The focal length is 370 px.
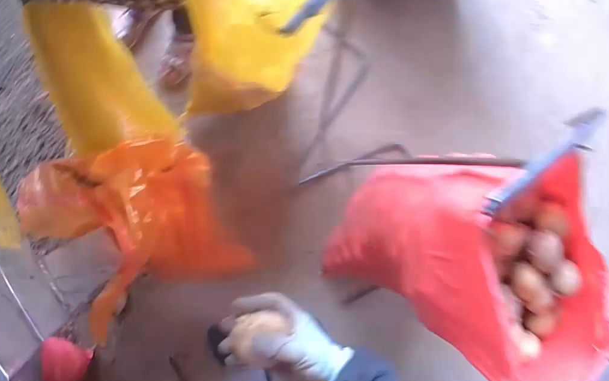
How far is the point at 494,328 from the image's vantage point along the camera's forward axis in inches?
13.01

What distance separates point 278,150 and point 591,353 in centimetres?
82.2

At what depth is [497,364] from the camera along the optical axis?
13.34 inches

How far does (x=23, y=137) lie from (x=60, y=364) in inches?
25.65

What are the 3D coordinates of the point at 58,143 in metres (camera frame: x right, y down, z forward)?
(-0.688, -0.154, 0.868)

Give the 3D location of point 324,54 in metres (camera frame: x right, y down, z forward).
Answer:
(0.056, -0.360, 0.924)

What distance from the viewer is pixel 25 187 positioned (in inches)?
20.25

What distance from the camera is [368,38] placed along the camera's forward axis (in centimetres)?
96.8

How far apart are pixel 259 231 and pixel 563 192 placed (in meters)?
0.732

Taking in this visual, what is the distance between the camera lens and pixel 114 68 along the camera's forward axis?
56.3 cm

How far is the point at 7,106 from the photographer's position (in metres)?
0.818

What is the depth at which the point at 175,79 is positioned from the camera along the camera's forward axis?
911mm

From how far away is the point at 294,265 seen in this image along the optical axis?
3.233 ft

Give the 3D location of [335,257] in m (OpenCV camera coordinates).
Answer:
(0.079, 0.170, 0.930)

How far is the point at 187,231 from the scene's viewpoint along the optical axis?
629 millimetres
